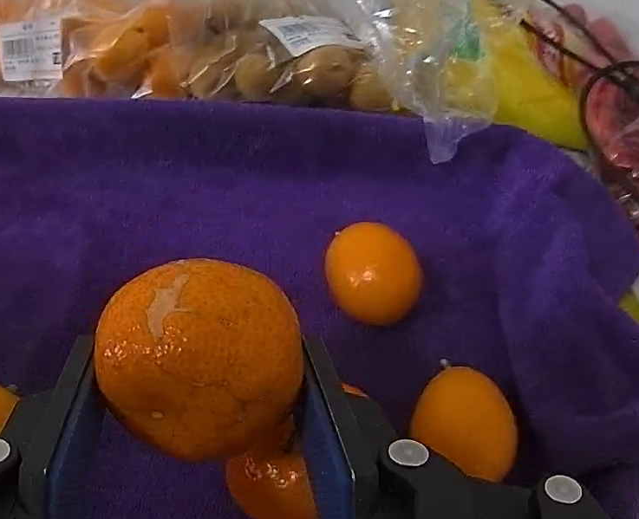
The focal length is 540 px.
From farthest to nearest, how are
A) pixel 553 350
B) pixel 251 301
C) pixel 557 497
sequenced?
pixel 553 350 > pixel 251 301 > pixel 557 497

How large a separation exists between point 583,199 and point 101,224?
0.20m

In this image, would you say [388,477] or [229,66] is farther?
[229,66]

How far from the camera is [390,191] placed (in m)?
0.23

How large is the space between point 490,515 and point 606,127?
0.745 ft

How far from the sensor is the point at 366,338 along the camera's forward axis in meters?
0.18

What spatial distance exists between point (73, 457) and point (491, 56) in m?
0.26

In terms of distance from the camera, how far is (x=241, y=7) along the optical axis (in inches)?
10.57

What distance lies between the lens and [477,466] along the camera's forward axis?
0.13m

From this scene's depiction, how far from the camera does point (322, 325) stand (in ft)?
0.61

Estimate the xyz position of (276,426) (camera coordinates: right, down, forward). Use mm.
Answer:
(-8, 34, 105)

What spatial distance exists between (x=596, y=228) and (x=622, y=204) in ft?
0.14

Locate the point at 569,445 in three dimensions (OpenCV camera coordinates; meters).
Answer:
(0.075, 0.054, 0.138)

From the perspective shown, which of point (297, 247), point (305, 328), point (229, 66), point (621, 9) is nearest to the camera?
point (305, 328)

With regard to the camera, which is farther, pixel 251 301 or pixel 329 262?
pixel 329 262

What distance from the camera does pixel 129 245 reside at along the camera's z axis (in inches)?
7.91

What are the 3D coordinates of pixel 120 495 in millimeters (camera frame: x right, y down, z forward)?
(-55, 71, 138)

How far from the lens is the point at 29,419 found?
79 millimetres

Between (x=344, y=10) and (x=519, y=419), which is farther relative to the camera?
(x=344, y=10)

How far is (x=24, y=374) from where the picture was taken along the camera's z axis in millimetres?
158

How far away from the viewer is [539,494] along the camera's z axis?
7.6 centimetres

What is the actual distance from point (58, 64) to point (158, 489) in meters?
0.23

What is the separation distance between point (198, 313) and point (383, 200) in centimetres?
14.2
